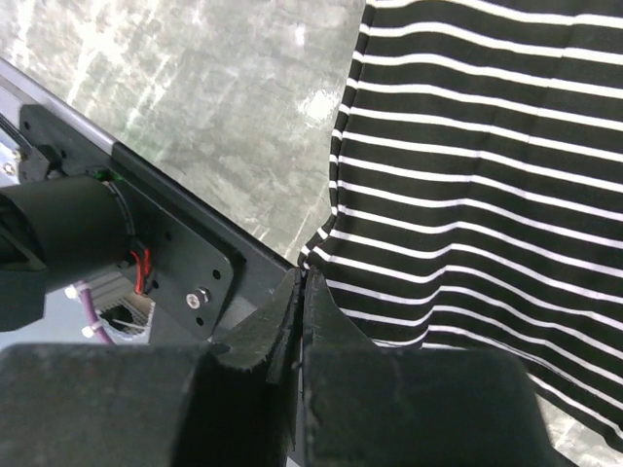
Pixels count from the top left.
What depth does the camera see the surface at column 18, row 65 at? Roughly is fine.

Close to 27 centimeters.

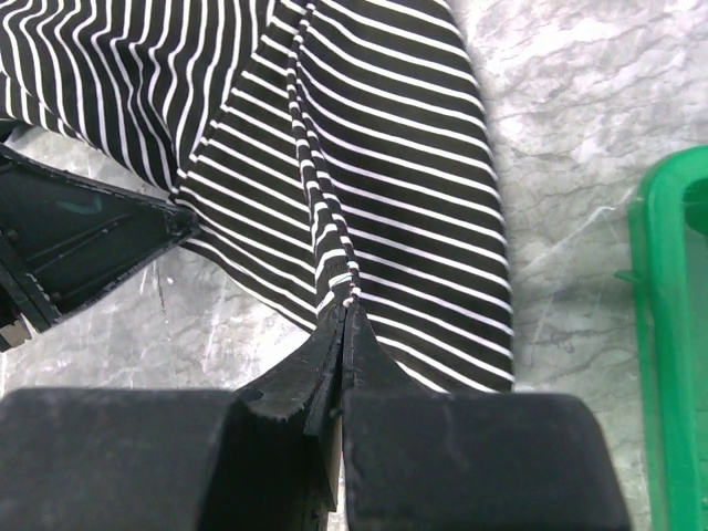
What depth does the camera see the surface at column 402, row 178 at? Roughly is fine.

Close to 22 centimeters.

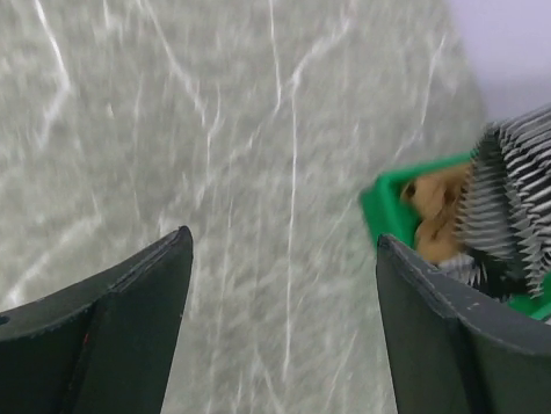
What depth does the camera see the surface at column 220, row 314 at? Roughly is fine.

Close to 46 centimeters.

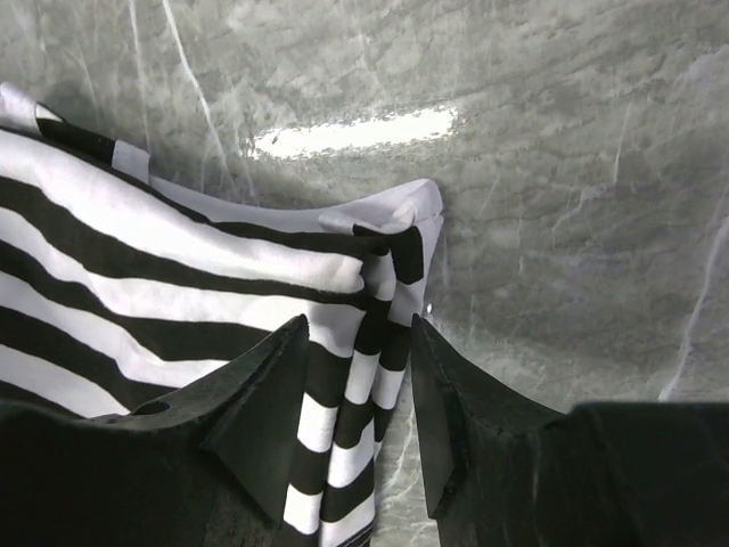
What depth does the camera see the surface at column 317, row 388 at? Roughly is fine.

Close to 15 centimeters.

